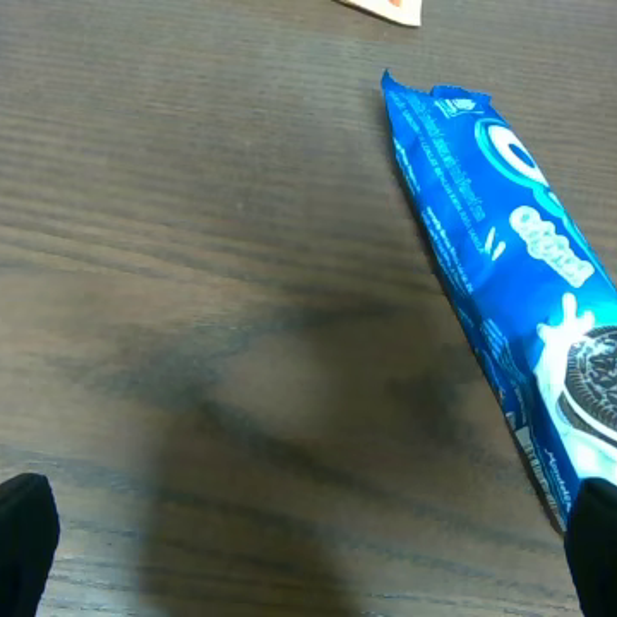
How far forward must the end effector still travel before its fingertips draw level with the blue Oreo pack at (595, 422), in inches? 2.2 in
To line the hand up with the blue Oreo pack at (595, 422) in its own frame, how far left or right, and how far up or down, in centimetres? Right: 8.2 cm, down: 2.5 cm
